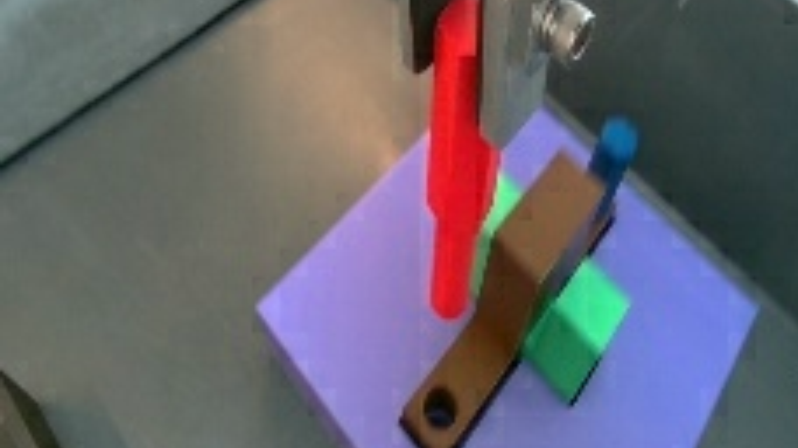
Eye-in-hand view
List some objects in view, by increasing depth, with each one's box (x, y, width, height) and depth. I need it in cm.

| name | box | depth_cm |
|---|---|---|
| green block | [472, 175, 158, 227] | 28.9 |
| blue peg | [588, 116, 52, 104] | 32.1 |

